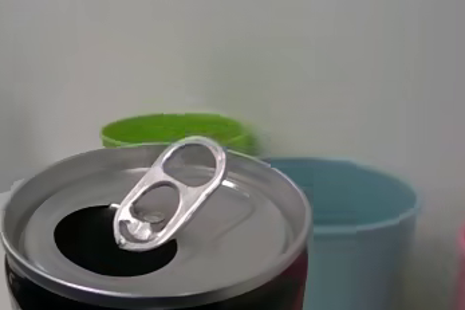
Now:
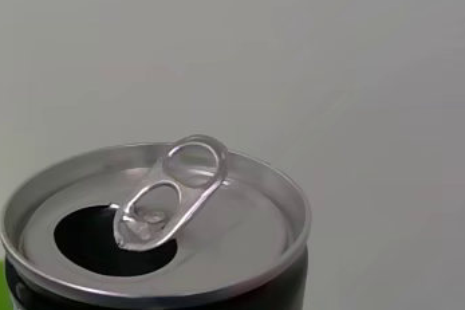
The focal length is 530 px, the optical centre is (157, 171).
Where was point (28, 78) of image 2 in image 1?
out of view
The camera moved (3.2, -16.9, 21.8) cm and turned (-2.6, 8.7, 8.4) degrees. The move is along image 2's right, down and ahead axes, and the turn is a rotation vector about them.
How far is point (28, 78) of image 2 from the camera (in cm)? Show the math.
Same point in image 1: out of view, so can't triangulate
Depth ≈ 38.0 cm
